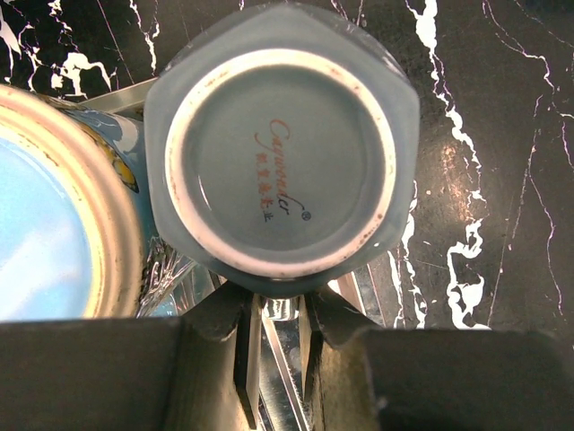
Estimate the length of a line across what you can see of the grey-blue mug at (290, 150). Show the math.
Real size ≈ 5.8 cm
Edges: (144, 150), (416, 150)
Size in the image = 416 - 144 = 272 px
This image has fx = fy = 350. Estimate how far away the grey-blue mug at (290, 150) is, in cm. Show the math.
Depth = focal length · real size / size in the image = 350 · 5.8 / 272 = 7.5 cm
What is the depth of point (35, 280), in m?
0.084
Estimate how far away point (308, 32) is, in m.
0.066
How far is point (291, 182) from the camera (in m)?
0.074
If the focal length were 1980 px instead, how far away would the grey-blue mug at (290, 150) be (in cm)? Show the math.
Depth = focal length · real size / size in the image = 1980 · 5.8 / 272 = 42.2 cm
